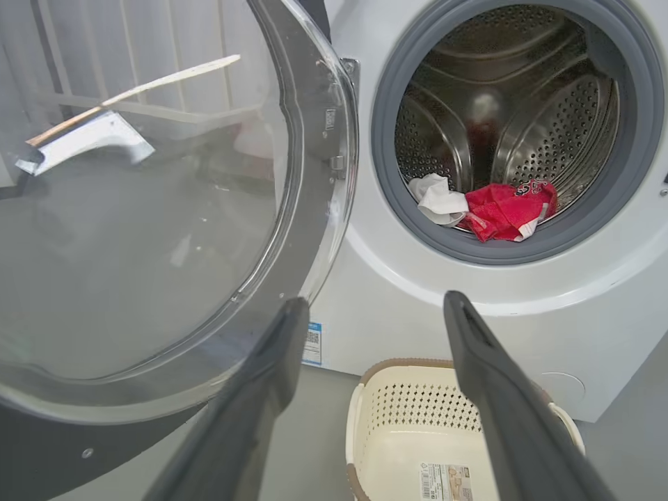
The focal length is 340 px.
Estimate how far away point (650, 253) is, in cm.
40.4
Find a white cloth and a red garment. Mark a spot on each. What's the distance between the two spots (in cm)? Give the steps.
White cloth: at (443, 206), depth ~ 49.4 cm
Red garment: at (508, 209), depth ~ 48.0 cm
Difference in the image plane ~ 9.0 cm
Depth difference = 49.4 - 48.0 = 1.4 cm
Total distance = sqrt(difference in the image plane**2 + depth difference**2) = sqrt(9.0**2 + 1.4**2) = 9.1 cm
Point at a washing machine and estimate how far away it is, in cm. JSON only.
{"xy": [387, 75], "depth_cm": 36.7}
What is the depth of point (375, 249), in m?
0.47
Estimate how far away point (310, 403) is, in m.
0.56
